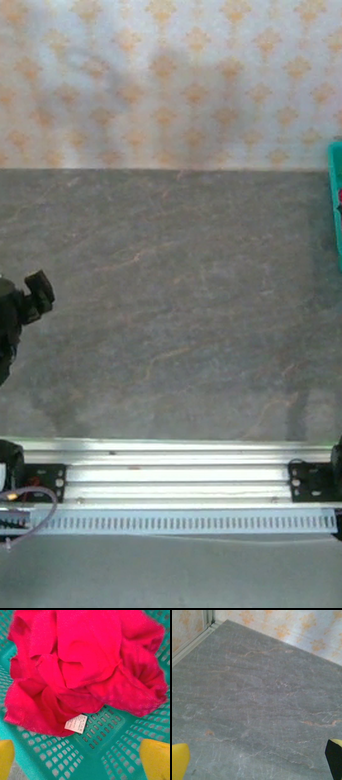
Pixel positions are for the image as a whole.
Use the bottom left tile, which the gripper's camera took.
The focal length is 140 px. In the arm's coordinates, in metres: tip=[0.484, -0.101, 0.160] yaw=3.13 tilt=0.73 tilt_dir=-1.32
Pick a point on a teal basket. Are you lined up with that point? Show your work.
Teal basket: at (110, 751)
Going straight down, the gripper lands at: (96, 735)
Gap right in the picture ≈ 0.020 m
Gap up in the picture ≈ -0.022 m
Picture right, in the arm's axes = (cos(yaw), sin(yaw)) = (cos(3.13), sin(3.13)) = (-1.000, 0.012)
Picture up, in the arm's axes = (-sin(yaw), cos(yaw)) = (-0.012, -1.000)
Move = gap right × picture right + gap up × picture up = 0.020 × (-1.000, 0.012) + (-0.022) × (-0.012, -1.000) = (-0.020, 0.022) m
Goal = tip + move = (0.484, -0.101) + (-0.020, 0.022) = (0.464, -0.079) m
Length of the move = √((-0.020)² + 0.022²) = 0.030 m
Lined up (within 0.02 m)? 0.030 ≥ 0.02, so no
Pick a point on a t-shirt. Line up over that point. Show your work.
T-shirt: at (81, 663)
Going straight down, the gripper lands at: (96, 735)
Gap right in the picture ≈ -0.006 m
Gap up in the picture ≈ 0.088 m
Picture right, in the arm's axes = (cos(yaw), sin(yaw)) = (cos(3.13), sin(3.13)) = (-1.000, 0.012)
Picture up, in the arm's axes = (-sin(yaw), cos(yaw)) = (-0.012, -1.000)
Move = gap right × picture right + gap up × picture up = -0.006 × (-1.000, 0.012) + 0.088 × (-0.012, -1.000) = (0.005, -0.088) m
Goal = tip + move = (0.484, -0.101) + (0.005, -0.088) = (0.489, -0.189) m
Length of the move = √(0.005² + (-0.088)²) = 0.088 m
Already lined up (within 0.02 m)? 0.088 ≥ 0.02, so no
